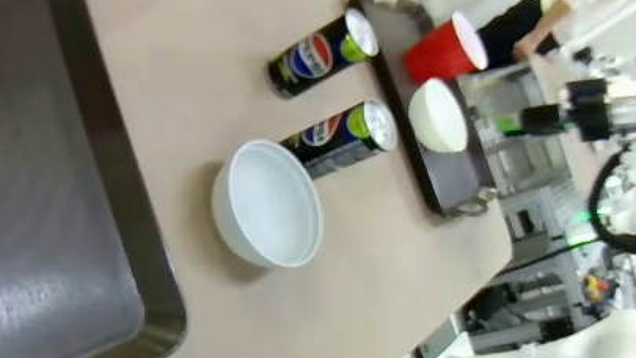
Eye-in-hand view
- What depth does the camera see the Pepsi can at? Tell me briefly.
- Looks like 19.9 in.
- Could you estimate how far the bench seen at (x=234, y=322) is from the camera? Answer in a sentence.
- Its depth is about 19.4 in.
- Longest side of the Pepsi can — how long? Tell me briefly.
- 3.9 in end to end.
